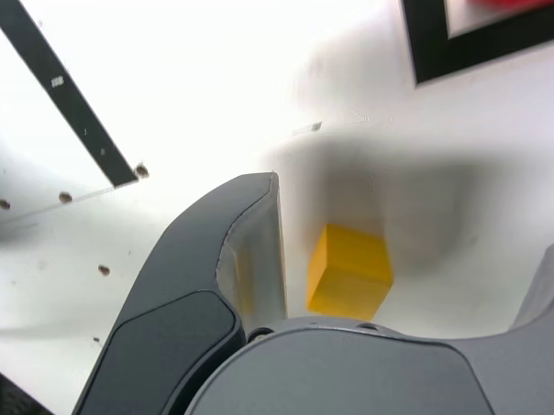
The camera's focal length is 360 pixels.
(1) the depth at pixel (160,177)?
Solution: about 22.3 cm
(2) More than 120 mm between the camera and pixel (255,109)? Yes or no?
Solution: yes
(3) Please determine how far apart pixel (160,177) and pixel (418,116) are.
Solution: about 15.4 cm
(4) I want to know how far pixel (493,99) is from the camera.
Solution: about 17.6 cm
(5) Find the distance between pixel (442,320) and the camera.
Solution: about 26.7 cm
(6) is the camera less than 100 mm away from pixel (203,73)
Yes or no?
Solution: no
